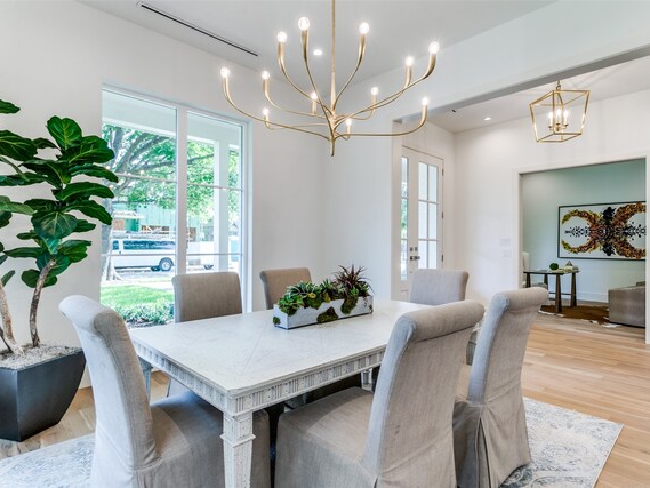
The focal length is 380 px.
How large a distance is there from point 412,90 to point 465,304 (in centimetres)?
306

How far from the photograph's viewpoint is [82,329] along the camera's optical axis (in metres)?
1.27

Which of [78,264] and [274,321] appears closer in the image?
[274,321]

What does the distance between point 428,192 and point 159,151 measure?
360 cm

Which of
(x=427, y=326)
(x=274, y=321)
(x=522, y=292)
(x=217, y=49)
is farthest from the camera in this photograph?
(x=217, y=49)

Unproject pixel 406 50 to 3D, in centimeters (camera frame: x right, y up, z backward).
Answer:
(78, 185, -357)

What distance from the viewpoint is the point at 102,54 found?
3.08m

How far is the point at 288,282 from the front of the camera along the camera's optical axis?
2.87m

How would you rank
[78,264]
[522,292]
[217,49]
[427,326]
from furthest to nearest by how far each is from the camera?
[217,49], [78,264], [522,292], [427,326]

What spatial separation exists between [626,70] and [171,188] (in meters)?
4.78

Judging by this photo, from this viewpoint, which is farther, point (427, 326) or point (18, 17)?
point (18, 17)

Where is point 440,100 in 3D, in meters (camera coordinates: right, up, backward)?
(1.09, 1.35, -3.50)

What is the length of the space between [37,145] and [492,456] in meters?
3.09

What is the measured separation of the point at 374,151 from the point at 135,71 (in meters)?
2.39

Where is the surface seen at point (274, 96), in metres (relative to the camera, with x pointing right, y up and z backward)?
(-0.56, 1.66, -4.25)

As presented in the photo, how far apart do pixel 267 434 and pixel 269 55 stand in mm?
3415

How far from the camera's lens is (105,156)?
251 centimetres

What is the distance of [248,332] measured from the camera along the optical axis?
1887 millimetres

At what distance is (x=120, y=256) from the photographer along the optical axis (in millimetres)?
3250

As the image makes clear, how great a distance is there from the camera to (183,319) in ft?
7.64

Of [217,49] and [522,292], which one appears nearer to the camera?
[522,292]

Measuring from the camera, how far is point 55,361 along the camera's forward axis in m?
2.31

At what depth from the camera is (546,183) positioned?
7768 mm
